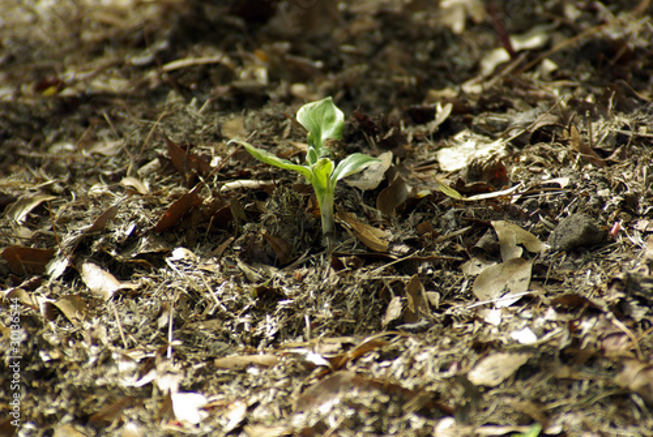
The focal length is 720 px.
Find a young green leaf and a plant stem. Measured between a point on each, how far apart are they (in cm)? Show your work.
Young green leaf: pixel (273, 159), depth ≈ 48.3 cm
Plant stem: pixel (327, 217), depth ≈ 51.3 cm
Gap across the image ≈ 5.3 cm
Depth gap = 51.3 - 48.3 = 3.0 cm
Straight-line distance = √(gap across the image² + depth gap²) = √(5.3² + 3.0²) = 6.1 cm
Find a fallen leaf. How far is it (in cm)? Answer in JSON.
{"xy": [496, 368], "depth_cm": 42.6}
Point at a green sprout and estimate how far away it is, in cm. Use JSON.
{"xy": [319, 157], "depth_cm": 51.6}
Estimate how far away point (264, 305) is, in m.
0.49
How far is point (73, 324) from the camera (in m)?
0.48
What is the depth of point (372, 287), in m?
0.48
